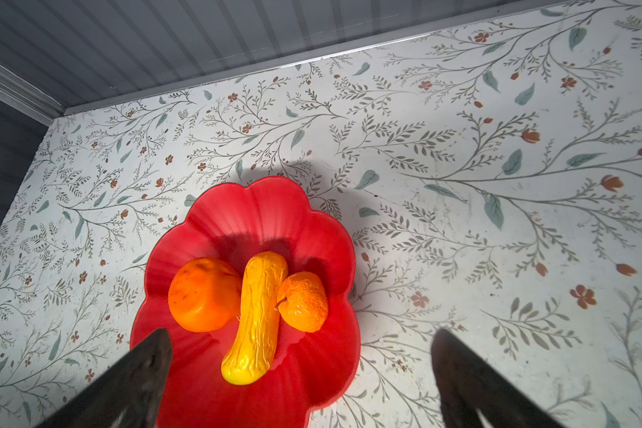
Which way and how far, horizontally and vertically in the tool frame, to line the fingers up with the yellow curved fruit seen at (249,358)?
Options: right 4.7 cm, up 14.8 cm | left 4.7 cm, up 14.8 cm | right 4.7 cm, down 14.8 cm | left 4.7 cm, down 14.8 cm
left 4.7 cm, down 14.8 cm
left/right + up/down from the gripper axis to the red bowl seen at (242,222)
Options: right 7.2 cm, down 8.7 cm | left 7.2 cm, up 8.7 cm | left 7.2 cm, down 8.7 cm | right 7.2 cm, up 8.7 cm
left 7.2 cm, down 8.7 cm
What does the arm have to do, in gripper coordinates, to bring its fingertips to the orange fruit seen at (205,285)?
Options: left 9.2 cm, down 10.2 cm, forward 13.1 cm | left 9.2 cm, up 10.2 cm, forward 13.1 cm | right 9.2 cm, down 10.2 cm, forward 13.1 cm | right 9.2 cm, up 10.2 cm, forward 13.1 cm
left 9.2 cm, down 10.2 cm, forward 13.1 cm
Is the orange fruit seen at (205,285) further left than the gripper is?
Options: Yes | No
Yes
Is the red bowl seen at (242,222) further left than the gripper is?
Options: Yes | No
Yes
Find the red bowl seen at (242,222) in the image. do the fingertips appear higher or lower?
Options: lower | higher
lower
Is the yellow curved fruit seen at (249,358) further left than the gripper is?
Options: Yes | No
Yes
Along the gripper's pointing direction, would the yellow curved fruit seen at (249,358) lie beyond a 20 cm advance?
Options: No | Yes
No
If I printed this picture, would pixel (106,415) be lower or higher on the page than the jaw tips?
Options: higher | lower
lower
